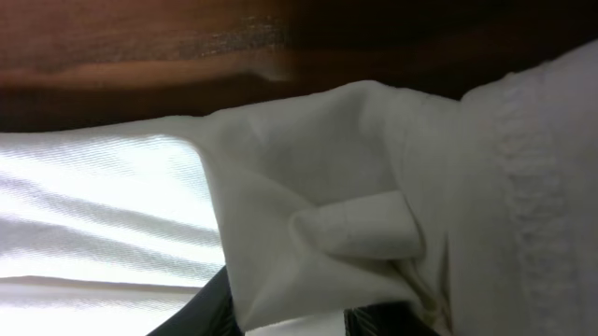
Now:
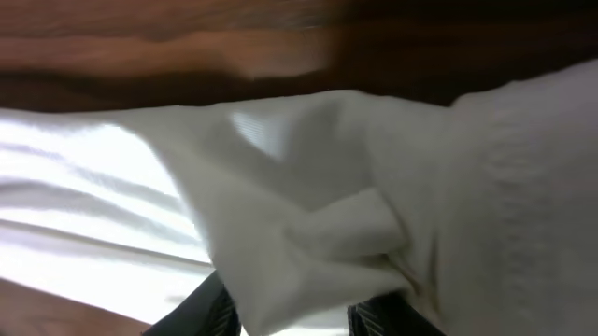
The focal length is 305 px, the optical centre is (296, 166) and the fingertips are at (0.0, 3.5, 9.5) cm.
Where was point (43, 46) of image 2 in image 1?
out of view
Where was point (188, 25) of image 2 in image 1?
[76, 58]
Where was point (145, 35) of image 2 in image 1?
[35, 66]
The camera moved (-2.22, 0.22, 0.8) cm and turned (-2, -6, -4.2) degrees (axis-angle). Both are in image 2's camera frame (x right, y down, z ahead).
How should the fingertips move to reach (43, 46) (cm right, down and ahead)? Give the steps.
Match in image 1: out of view, so can't triangulate
Depth: about 10.4 cm
Right of the camera = (x - centre x) * depth / focal length = (43 - 296) * 10.4 / 305 = -8.6 cm
Down from the camera = (y - centre y) * depth / focal length = (46 - 166) * 10.4 / 305 = -4.1 cm
From the fingertips = (right, down, depth) - fingertips = (-8.6, -4.1, 10.4) - (0.0, 3.5, 9.5) = (-8.6, -7.6, 0.9) cm
If I closed now, would that point be between the fingertips? no
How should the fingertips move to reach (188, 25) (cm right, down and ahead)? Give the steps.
Match in image 1: (76, 58)
Lens distortion: small
With the camera's turn undone = (76, 58) rotated by (2, 6, 4.2) degrees = (127, 39)
Shift in x = 127 - 188 = -61 px
Pixels from centre = 127 - 296 = -169 px
Depth = (focal length * move right - pixels from centre * move ahead) / shift = (305 * (-2.22) - (-169) * 0.8) / (-61) = (-677.1 - (-135.2)) / (-61) = -541.9 / (-61) = 8.9 cm
Right of the camera = (x - centre x) * depth / focal length = (188 - 296) * 8.9 / 305 = -3.2 cm
Down from the camera = (y - centre y) * depth / focal length = (25 - 166) * 8.9 / 305 = -4.1 cm
From the fingertips = (right, down, depth) - fingertips = (-3.2, -4.1, 8.9) - (0.0, 3.5, 9.5) = (-3.2, -7.6, -0.6) cm
If I closed now, would that point be between the fingertips? no
